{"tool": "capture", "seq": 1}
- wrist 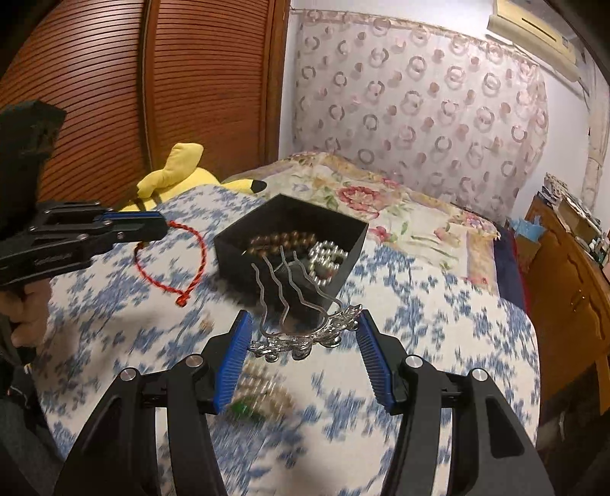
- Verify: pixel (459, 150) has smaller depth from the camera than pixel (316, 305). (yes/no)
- No
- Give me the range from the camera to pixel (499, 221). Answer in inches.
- That's 59.2 inches.
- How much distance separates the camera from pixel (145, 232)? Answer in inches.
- That's 5.5 inches.
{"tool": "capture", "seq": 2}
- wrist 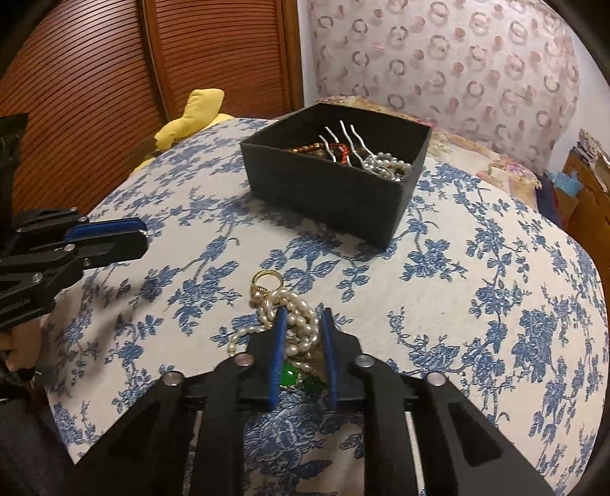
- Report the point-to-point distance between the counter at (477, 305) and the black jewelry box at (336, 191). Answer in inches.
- Best guess: 4.9 inches.
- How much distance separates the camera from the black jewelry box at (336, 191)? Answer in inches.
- 5.8 inches from the camera.
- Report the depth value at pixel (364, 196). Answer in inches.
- 5.4 inches, roughly.
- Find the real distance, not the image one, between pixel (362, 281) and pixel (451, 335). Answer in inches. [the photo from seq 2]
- It comes to 2.7 inches.
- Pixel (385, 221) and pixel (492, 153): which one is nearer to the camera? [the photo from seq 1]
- Pixel (385, 221) is the nearer one.
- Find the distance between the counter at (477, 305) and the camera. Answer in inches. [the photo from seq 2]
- I'd say 5.0 inches.
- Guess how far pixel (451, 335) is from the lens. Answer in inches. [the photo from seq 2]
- Its depth is about 4.6 inches.
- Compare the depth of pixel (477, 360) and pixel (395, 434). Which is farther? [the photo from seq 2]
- I think pixel (477, 360).
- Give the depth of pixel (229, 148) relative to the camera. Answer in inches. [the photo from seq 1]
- The camera is 42.2 inches from pixel (229, 148).
